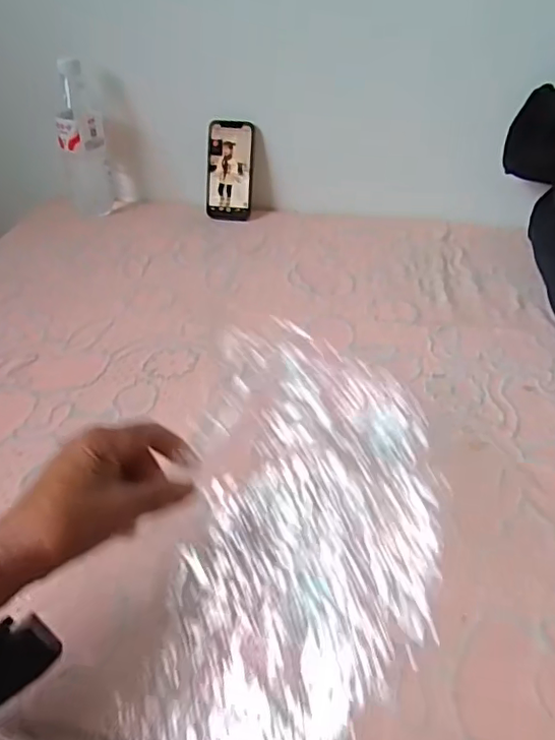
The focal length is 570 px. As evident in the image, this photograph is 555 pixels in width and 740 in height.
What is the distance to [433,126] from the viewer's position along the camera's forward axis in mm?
1025

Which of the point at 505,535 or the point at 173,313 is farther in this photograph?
the point at 173,313

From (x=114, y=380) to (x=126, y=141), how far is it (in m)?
0.51

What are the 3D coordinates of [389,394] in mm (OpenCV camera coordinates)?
(70, 16, 355)

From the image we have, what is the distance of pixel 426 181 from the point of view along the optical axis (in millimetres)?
1051

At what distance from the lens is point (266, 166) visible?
903mm

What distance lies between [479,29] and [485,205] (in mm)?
281

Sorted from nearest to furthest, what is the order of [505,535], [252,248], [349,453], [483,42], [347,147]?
1. [349,453]
2. [505,535]
3. [252,248]
4. [483,42]
5. [347,147]

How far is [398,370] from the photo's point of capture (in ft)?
1.98

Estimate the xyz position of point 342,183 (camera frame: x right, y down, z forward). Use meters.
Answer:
(0.124, -0.359, 1.093)

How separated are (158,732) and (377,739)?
0.13 metres

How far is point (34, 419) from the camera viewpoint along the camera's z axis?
0.54 m

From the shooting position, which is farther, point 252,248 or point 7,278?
point 252,248

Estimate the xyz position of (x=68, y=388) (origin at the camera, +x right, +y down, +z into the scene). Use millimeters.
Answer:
(-212, 19, 577)

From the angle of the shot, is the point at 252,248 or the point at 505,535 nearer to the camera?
the point at 505,535

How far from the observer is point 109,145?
36.01 inches

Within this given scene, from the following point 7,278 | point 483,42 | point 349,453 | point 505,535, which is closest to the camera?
point 349,453

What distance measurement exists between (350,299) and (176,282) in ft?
0.75

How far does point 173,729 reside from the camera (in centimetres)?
33.3

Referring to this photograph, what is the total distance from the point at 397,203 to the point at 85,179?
563 mm

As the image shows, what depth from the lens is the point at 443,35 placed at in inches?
37.64

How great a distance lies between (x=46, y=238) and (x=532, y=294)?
0.69 meters

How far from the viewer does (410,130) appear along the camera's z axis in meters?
1.03
